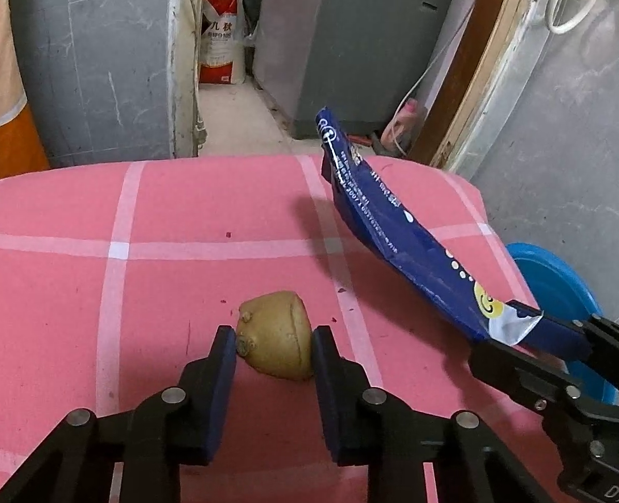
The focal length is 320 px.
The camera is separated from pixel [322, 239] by 160 millimeters.
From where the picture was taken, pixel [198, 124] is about 555 millimeters away.
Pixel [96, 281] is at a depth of 114 millimeters.
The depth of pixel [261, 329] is 116 millimeters.
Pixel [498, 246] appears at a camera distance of 174 millimeters.
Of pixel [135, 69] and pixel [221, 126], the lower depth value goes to pixel [135, 69].
